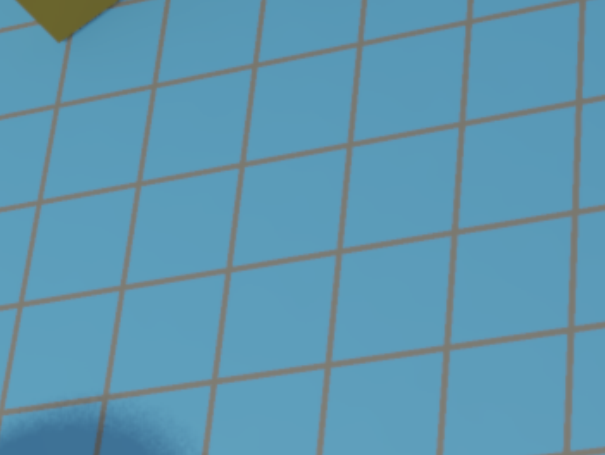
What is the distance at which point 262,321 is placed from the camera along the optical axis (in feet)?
1.631

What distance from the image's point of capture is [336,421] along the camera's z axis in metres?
0.475

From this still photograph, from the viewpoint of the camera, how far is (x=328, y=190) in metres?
0.507

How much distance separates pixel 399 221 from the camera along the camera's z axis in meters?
0.493
